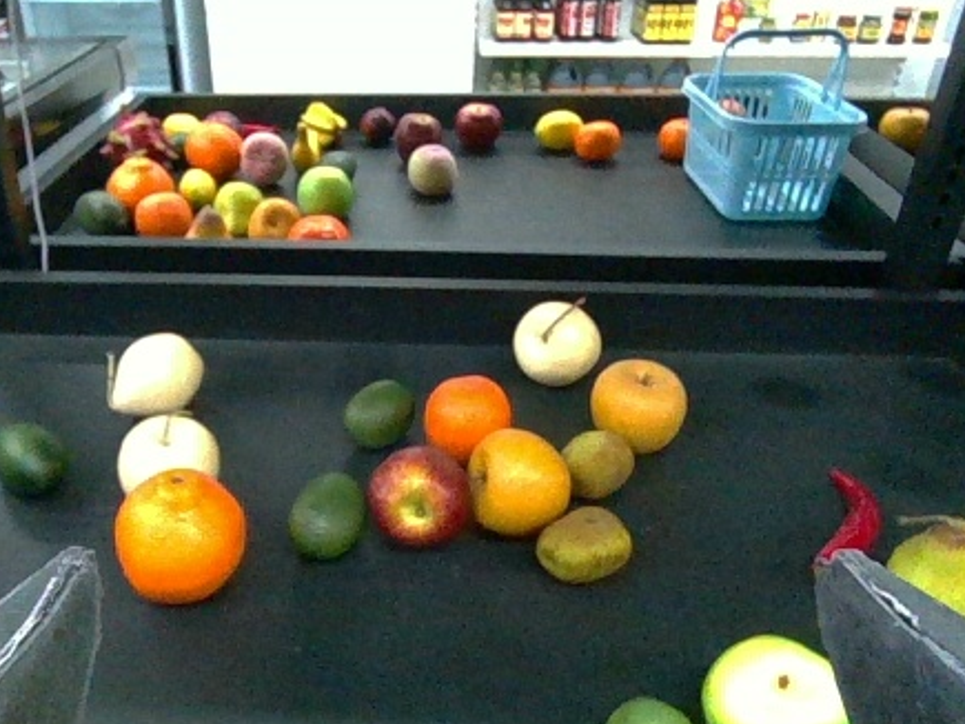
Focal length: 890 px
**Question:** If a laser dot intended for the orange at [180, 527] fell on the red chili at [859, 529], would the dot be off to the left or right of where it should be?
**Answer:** right

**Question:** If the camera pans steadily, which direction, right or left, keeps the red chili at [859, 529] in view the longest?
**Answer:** right

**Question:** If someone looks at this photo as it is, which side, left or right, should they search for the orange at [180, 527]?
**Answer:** left

